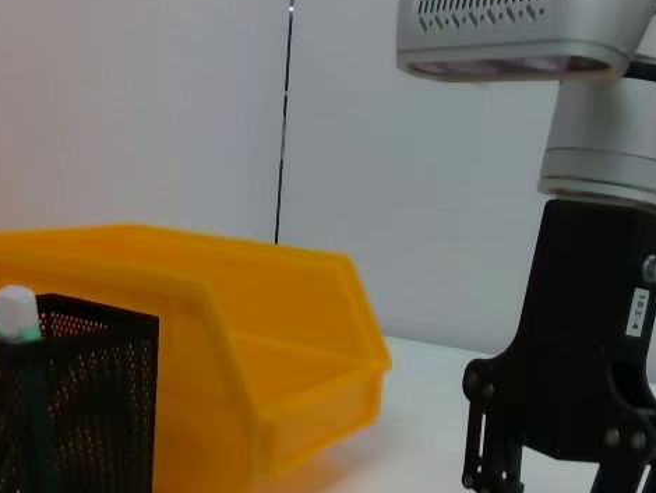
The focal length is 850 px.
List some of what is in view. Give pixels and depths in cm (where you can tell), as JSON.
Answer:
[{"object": "pen holder", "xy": [34, 435], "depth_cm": 31.5}, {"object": "trash can", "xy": [237, 344]}]

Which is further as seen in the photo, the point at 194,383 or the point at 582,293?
the point at 194,383

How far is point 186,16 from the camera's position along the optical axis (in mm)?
720

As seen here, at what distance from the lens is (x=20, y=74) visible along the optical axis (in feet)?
1.89

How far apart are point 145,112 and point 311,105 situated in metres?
0.22

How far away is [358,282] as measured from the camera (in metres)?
0.51

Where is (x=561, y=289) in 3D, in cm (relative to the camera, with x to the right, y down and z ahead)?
(7.6, 1.4, 27.5)

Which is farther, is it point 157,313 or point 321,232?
point 321,232

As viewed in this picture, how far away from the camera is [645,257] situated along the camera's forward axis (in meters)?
0.26

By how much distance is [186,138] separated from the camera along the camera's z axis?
74.2 centimetres

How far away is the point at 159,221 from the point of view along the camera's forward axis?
28.56 inches

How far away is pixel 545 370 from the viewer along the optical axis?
280 mm

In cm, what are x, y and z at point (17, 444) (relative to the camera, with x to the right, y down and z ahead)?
(-11.3, 7.2, 31.2)

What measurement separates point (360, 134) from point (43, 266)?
45.6 centimetres

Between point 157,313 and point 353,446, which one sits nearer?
point 157,313

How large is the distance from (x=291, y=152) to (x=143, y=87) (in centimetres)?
22.4

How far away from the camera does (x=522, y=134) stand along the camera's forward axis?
790 millimetres

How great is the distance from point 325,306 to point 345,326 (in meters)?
0.02
